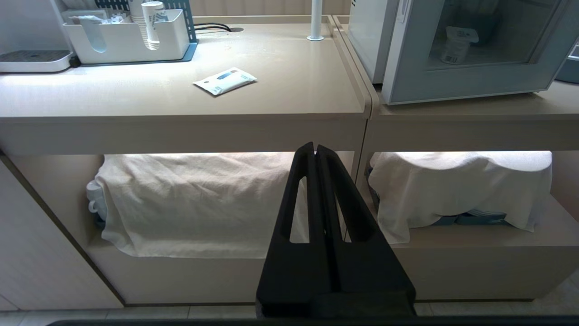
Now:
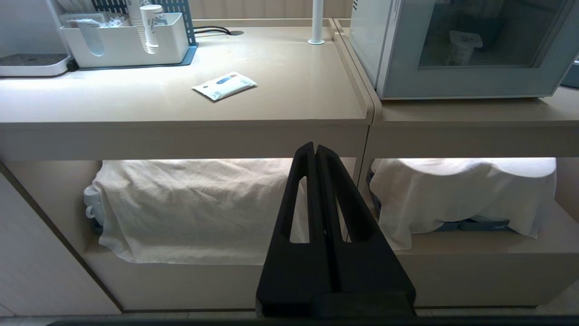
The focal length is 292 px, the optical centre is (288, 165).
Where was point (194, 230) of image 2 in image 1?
[195, 224]
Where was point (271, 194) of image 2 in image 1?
[271, 188]
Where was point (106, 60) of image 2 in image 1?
[108, 57]
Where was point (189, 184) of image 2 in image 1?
[190, 179]
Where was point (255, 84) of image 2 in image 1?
[255, 79]
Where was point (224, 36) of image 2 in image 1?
[224, 33]
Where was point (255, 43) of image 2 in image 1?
[255, 39]
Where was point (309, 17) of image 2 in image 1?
[308, 14]
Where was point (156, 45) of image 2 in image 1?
[157, 41]
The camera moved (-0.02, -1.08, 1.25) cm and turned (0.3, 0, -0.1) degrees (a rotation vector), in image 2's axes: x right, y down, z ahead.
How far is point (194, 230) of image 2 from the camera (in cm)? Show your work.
Same point in image 1: (195, 224)
Lens distortion: small
Corrected for the turn = (195, 224) rotated by (-0.3, 0, 0.1) degrees = (195, 225)
Disparity in y = 225 - 230 = -5 px, too small to triangulate
Depth by eye ~ 92.3 cm
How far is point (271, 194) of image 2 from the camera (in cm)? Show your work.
Same point in image 1: (271, 188)
Lens distortion: small
Corrected for the turn = (271, 188) rotated by (-0.3, 0, 0.1) degrees = (271, 190)
Disparity in y = 190 - 194 = -4 px, too small to triangulate
Depth by eye ~ 87.1 cm
